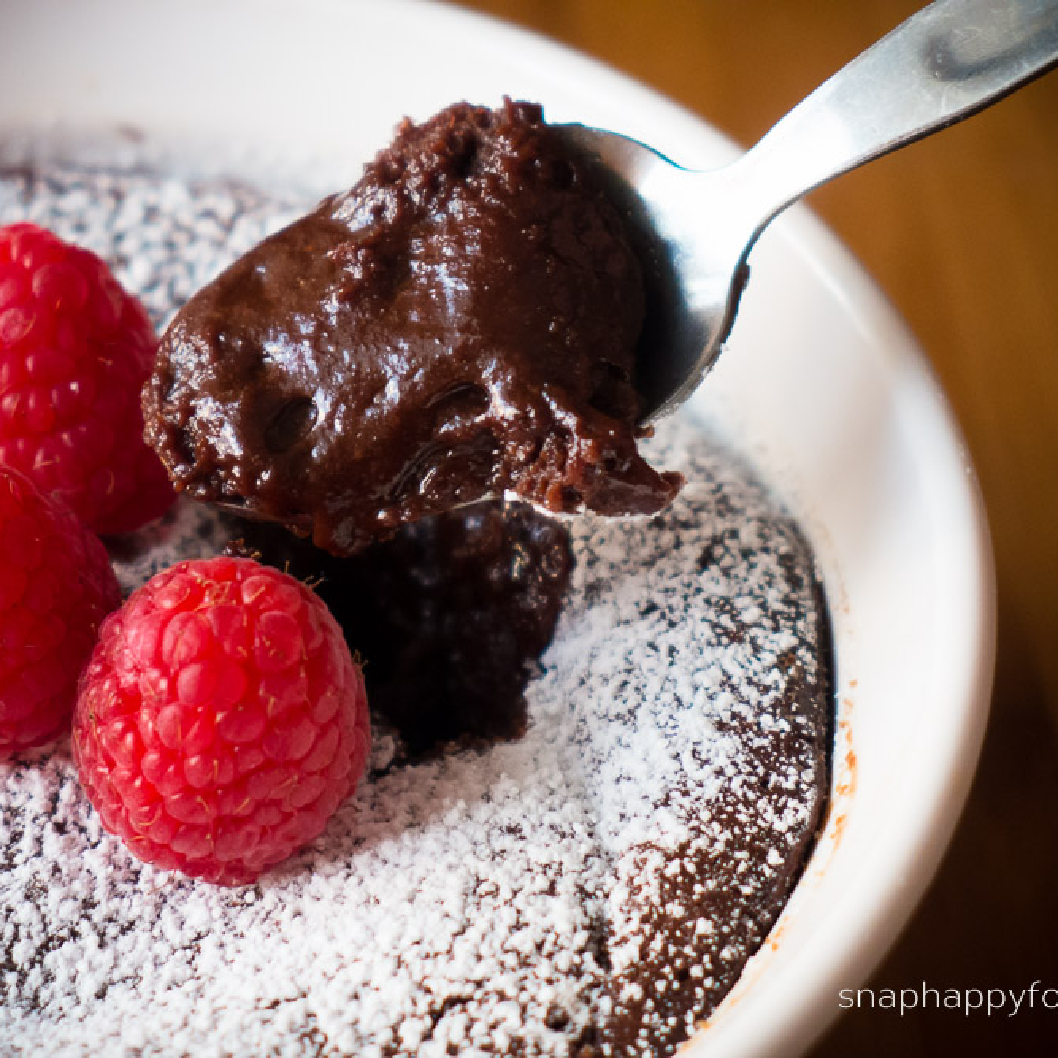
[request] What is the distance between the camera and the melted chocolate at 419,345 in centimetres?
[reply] 12.2 cm
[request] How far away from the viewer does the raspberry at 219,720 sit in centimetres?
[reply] 11.5 cm
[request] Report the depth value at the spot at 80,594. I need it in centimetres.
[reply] 12.5 cm
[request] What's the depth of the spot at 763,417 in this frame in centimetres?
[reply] 15.0 cm
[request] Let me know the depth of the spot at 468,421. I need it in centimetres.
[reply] 12.2 cm
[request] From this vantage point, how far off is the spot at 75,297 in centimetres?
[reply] 13.4 cm
